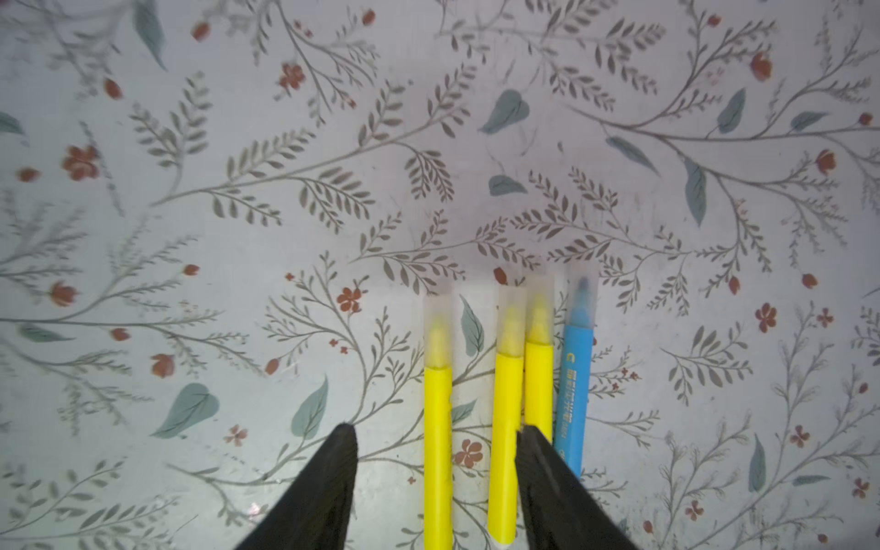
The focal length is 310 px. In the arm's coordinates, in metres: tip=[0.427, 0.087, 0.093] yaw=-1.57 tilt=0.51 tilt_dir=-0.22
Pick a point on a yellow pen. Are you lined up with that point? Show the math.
Yellow pen: pixel (511, 296)
Where the gripper would land: (422, 376)
Error right in the image ≈ 0.049 m
Error up in the image ≈ 0.039 m
Image right, in the arm's axes = (cos(yaw), sin(yaw)) = (cos(-1.57), sin(-1.57)) = (0.001, -1.000)
Image up, in the arm's axes = (-sin(yaw), cos(yaw)) = (1.000, 0.001)
Move = error right × image right + error up × image up = 0.049 × (0.001, -1.000) + 0.039 × (1.000, 0.001) = (0.039, -0.049) m
New position = tip + move = (0.427, 0.087) + (0.039, -0.049) = (0.466, 0.038) m
Length of the move = √(0.039² + (-0.049)²) = 0.063 m
Lined up (within 0.02 m)? 0.063 ≥ 0.02, so no
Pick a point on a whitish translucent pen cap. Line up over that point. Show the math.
Whitish translucent pen cap: pixel (585, 272)
Where the gripper would land: (422, 376)
Error right in the image ≈ 0.093 m
Error up in the image ≈ 0.053 m
Image right, in the arm's axes = (cos(yaw), sin(yaw)) = (cos(-1.57), sin(-1.57)) = (0.001, -1.000)
Image up, in the arm's axes = (-sin(yaw), cos(yaw)) = (1.000, 0.001)
Move = error right × image right + error up × image up = 0.093 × (0.001, -1.000) + 0.053 × (1.000, 0.001) = (0.053, -0.093) m
New position = tip + move = (0.427, 0.087) + (0.053, -0.093) = (0.480, -0.006) m
Length of the move = √(0.053² + (-0.093)²) = 0.107 m
Already lined up (within 0.02 m)? 0.107 ≥ 0.02, so no
